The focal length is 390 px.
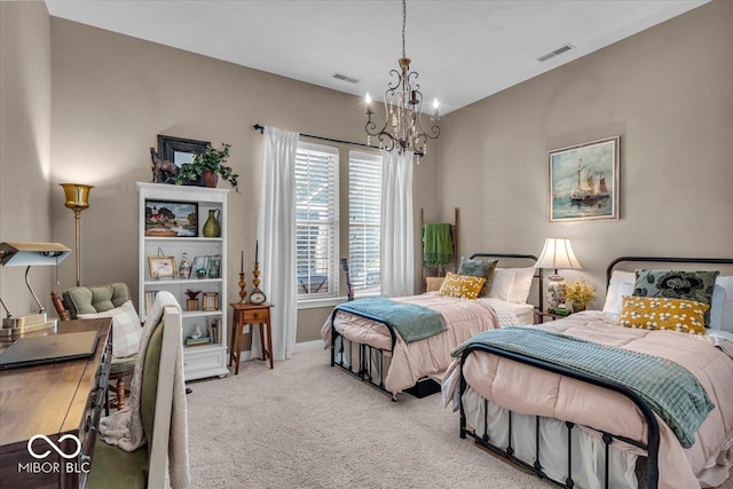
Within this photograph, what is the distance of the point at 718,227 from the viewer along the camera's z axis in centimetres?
309

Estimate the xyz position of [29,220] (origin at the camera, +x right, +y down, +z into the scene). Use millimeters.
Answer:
(-2162, -154, 2500)

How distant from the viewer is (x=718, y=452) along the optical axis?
2.04 metres

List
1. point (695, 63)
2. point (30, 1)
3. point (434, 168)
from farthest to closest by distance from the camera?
point (434, 168) > point (695, 63) > point (30, 1)

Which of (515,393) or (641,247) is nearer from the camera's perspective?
(515,393)

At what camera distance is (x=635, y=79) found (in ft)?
11.7

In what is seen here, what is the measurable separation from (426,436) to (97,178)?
3443 millimetres

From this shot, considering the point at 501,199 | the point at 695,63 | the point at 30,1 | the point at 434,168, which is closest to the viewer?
the point at 30,1

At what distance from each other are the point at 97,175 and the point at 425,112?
13.3 feet

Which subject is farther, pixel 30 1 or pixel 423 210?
pixel 423 210

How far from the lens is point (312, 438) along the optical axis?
2576mm

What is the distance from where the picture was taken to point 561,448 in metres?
2.04

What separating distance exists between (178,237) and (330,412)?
6.71ft

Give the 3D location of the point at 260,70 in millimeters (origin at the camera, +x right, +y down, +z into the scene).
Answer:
(-1165, -1915, 4289)

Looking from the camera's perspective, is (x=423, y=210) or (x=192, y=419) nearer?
(x=192, y=419)

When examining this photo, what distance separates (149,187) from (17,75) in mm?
1208

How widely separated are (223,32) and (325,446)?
351 cm

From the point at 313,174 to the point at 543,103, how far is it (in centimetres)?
275

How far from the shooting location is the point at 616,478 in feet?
6.04

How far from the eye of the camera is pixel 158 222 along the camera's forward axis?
3.59 meters

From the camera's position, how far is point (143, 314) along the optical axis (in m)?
3.33

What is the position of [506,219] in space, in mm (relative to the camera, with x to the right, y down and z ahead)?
(1717, -308, 4773)

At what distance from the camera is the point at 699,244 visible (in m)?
3.19
